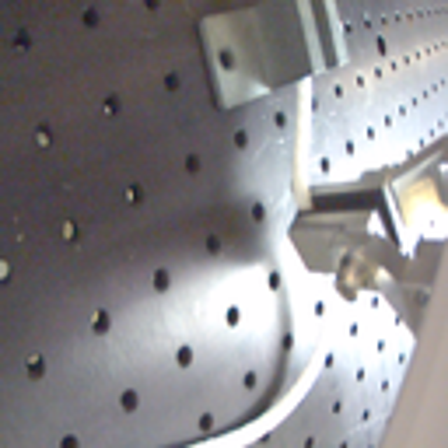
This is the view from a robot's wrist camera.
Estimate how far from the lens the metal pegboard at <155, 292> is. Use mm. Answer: 126 millimetres
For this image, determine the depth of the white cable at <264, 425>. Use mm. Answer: 145 millimetres
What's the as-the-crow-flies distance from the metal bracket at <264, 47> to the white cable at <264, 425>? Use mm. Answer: 119 millimetres
